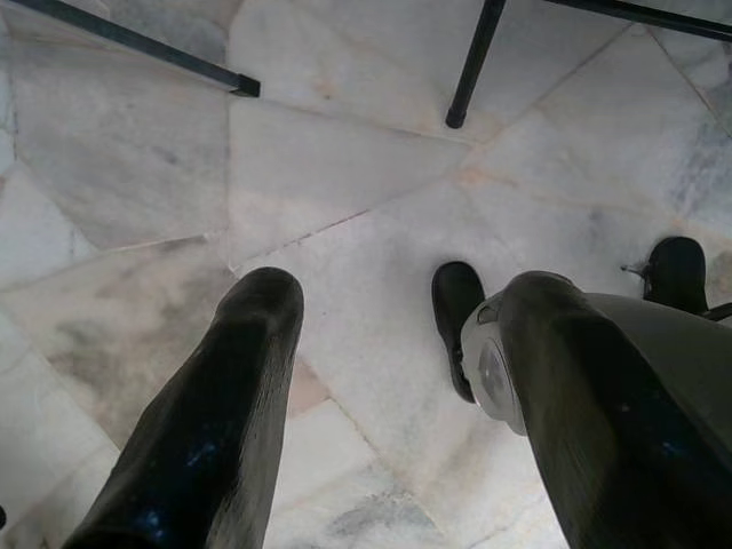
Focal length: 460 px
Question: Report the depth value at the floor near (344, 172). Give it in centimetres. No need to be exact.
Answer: The depth is 61 centimetres.

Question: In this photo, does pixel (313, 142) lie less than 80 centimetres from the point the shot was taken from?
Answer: Yes

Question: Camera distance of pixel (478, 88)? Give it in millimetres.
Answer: Its depth is about 592 millimetres.

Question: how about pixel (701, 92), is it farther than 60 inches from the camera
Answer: No

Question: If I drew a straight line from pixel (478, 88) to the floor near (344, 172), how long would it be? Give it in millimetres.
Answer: It's about 204 millimetres.

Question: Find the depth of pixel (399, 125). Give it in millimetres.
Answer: I'd say 600 millimetres.

